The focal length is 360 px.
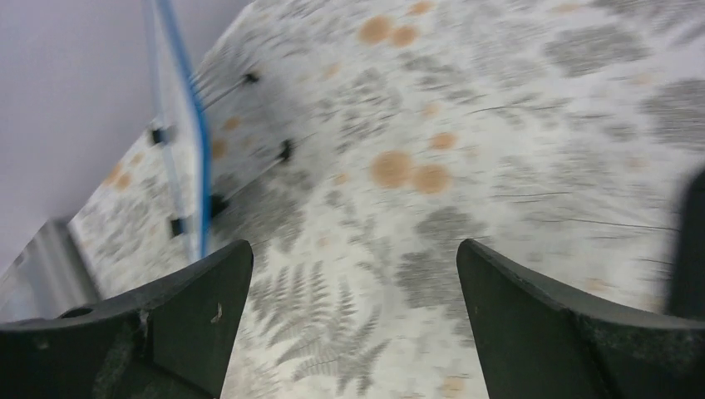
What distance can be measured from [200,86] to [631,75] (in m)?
0.504

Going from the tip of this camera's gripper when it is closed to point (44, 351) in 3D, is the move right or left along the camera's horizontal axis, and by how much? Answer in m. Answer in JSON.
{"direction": "left", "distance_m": 0.044}

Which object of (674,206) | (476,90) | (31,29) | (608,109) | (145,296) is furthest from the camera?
(31,29)

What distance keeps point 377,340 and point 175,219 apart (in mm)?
287

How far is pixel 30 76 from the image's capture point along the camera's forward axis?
1.495ft

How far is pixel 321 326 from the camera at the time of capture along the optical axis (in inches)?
12.51

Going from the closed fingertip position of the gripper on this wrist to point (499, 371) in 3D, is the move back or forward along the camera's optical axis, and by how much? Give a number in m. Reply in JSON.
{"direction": "back", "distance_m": 0.043}

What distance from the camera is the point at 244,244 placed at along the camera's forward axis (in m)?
0.141

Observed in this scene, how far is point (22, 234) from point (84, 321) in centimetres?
66.6

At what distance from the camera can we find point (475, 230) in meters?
0.292

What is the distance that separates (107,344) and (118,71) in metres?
0.586

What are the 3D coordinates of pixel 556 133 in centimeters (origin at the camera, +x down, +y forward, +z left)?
(-5.8, 29.2, -16.4)

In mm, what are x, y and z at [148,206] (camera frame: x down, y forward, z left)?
(4, 469, 273)

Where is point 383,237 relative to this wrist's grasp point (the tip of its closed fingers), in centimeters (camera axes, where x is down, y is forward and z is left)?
(1.2, 17.3, -2.5)

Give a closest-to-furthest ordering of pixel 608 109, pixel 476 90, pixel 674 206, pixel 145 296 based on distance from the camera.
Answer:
pixel 145 296 < pixel 674 206 < pixel 608 109 < pixel 476 90

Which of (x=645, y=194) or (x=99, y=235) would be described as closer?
(x=645, y=194)

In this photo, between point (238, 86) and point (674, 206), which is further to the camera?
point (238, 86)

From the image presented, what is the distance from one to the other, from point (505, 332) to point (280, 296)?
273 mm

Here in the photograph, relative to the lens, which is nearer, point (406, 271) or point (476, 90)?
point (406, 271)

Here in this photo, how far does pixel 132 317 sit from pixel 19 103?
22.62 inches

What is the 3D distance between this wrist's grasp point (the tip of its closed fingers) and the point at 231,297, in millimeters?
51

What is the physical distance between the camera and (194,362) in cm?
9.7

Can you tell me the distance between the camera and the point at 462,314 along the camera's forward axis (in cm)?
27.5

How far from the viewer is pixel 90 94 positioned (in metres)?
0.509

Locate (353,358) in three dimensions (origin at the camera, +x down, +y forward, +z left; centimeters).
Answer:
(12.8, 29.6, 0.2)

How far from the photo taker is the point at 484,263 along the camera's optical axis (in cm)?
11.8

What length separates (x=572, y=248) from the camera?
0.260 meters
